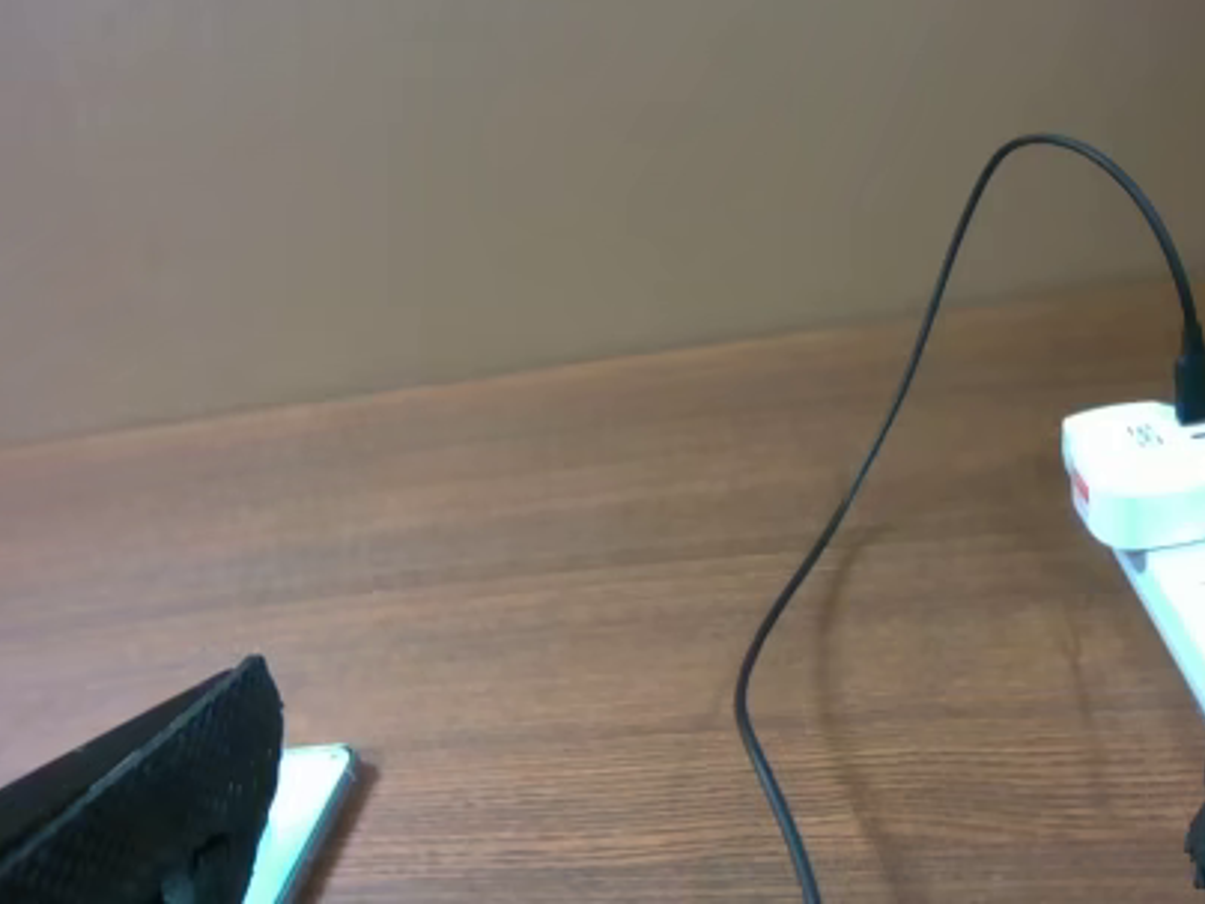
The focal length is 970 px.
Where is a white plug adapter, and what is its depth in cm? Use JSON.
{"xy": [1176, 481], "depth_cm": 32.8}
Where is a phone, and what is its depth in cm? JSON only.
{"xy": [314, 768], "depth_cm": 34.7}
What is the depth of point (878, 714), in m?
0.331
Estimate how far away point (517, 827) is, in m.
0.317
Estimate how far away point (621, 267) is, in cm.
62.3
